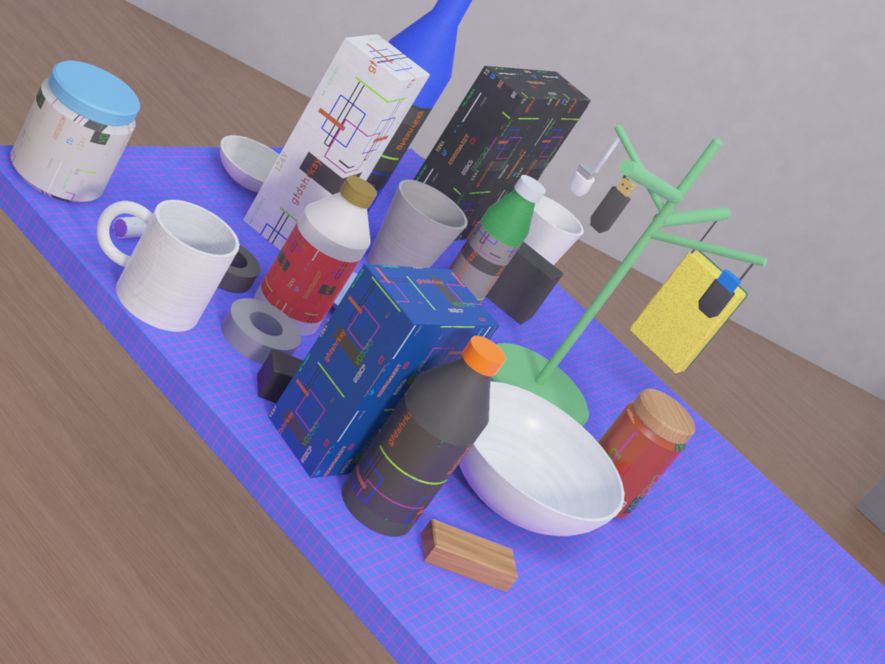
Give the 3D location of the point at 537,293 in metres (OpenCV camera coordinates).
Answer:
(0.104, -0.043, 1.415)

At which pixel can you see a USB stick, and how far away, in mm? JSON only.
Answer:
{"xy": [611, 206], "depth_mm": 1093}

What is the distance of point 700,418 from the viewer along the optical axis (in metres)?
1.498

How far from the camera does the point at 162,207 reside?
105.0cm

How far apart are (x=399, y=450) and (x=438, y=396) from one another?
5.4 centimetres

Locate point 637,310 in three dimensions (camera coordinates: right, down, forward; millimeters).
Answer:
(641, -72, 4222)

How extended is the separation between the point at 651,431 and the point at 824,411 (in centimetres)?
345.2

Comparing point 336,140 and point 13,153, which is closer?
point 13,153

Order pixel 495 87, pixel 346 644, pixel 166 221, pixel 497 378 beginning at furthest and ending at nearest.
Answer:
pixel 346 644
pixel 495 87
pixel 497 378
pixel 166 221

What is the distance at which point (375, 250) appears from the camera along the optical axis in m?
1.339

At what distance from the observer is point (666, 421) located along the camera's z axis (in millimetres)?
1153

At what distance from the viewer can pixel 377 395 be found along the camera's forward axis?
0.974 meters

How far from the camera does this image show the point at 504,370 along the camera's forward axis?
50.94 inches

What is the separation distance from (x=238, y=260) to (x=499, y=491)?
0.334m

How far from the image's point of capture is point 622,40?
160.70 inches

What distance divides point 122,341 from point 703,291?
619 millimetres

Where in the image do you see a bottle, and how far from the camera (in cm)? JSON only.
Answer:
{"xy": [497, 237], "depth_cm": 133.1}

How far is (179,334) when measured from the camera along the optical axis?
3.488ft

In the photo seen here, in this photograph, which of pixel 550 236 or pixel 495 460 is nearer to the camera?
pixel 495 460
